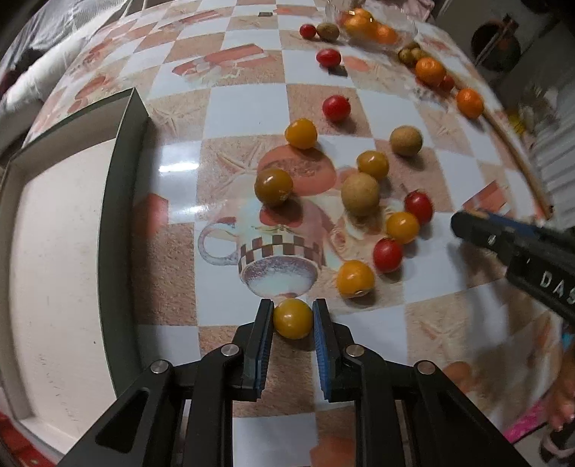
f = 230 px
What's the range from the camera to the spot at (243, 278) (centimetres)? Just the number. 12.8
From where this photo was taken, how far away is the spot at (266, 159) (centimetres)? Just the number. 14.2
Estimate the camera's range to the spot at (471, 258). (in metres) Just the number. 0.136
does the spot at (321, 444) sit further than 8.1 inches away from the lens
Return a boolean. False
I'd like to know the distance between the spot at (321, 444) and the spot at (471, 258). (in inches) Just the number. 6.8
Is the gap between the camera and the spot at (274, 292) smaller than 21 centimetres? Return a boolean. True
